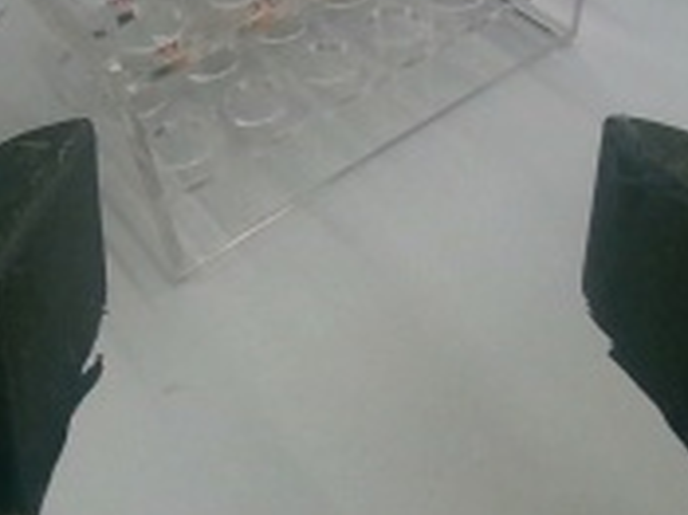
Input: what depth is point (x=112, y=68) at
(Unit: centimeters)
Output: Roughly 18.2 centimeters.
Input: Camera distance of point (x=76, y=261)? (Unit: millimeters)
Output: Roughly 92 millimeters.
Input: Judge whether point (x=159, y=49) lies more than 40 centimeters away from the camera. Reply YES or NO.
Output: NO.
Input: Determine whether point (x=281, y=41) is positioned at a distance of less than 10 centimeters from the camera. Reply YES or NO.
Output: NO.
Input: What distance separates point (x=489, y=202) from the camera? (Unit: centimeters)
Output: Roughly 24.2 centimeters.
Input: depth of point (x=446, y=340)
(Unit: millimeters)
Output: Roughly 217 millimeters.
